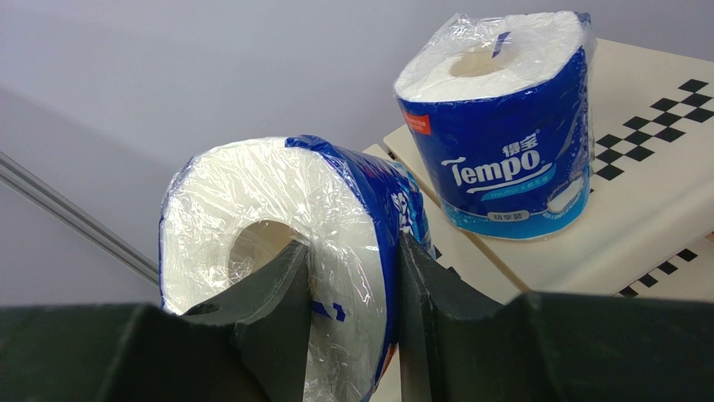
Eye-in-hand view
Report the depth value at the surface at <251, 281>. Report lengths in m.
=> 0.094 meters.
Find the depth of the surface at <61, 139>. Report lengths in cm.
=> 62.2 centimeters.
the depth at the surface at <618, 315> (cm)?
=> 3.3 centimeters.
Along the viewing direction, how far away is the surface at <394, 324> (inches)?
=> 4.6 inches.
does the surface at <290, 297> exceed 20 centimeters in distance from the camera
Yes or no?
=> No.
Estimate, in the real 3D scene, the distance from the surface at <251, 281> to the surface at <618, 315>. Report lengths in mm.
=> 80 millimeters.
